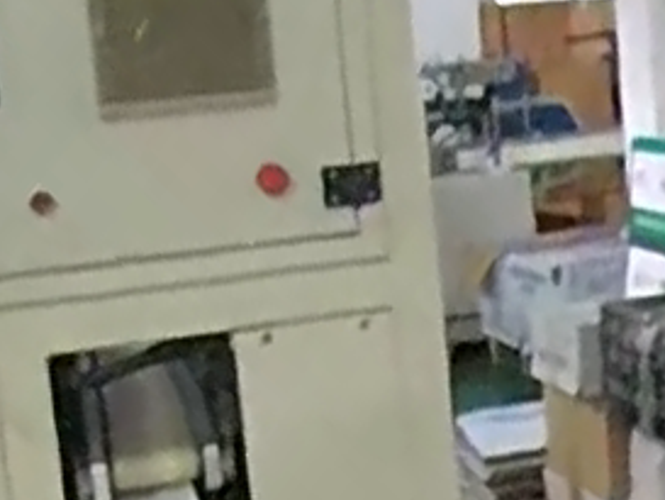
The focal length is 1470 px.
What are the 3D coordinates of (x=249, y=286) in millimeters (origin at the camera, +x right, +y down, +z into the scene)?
(-99, 44, 1775)

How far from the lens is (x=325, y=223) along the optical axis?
177.3cm

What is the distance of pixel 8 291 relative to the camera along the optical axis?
5.758 feet

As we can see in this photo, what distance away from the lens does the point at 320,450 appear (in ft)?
5.717

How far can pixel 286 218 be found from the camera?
70.02 inches

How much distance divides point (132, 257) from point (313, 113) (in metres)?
0.276

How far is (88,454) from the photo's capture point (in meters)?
1.742

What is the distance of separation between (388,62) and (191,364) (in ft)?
1.550

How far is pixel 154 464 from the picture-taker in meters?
1.824

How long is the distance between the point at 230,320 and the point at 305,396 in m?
0.138

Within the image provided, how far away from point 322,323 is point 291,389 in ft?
0.290

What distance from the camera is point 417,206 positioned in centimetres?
176.3

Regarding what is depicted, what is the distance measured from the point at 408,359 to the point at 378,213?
0.585ft

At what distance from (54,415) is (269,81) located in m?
0.474

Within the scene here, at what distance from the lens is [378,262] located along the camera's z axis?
1.766 m

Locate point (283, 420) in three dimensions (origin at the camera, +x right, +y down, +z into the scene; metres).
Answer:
(-0.057, 0.202, 1.750)

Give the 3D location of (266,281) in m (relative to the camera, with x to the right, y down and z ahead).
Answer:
(-0.079, 0.038, 1.774)

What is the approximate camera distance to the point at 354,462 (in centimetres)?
173.4
